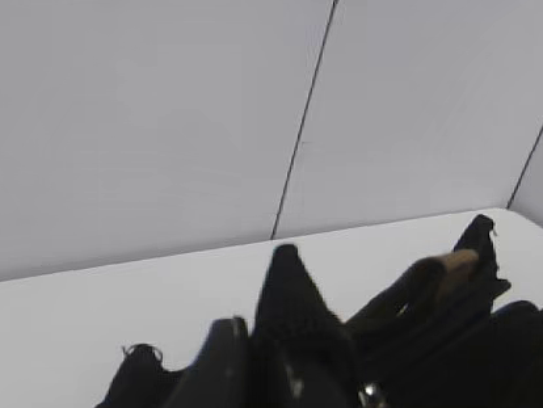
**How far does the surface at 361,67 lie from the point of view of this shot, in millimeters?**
Around 585 mm.

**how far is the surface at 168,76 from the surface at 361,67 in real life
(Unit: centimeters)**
Around 19.0 cm.

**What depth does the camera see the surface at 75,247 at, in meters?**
Around 0.517 m.

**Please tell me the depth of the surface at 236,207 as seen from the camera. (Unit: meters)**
Around 0.590 m.

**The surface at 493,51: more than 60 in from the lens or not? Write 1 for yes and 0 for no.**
0

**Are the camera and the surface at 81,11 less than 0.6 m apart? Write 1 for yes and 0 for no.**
1

